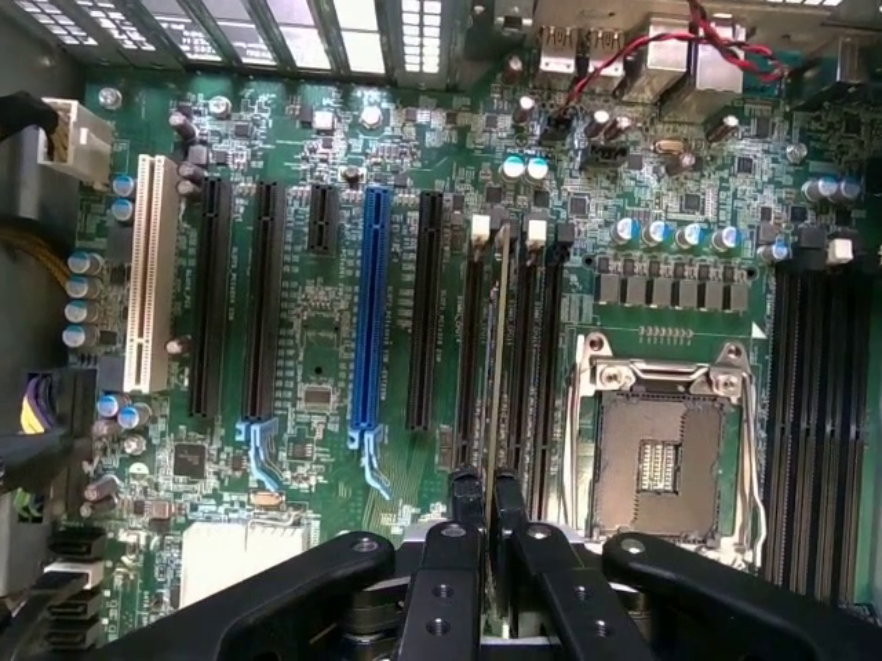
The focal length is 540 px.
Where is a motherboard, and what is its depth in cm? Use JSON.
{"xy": [347, 292], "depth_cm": 21.2}
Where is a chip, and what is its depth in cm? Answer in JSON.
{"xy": [190, 455], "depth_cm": 20.8}
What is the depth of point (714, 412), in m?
0.214
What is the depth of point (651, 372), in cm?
21.3
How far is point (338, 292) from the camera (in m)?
0.211
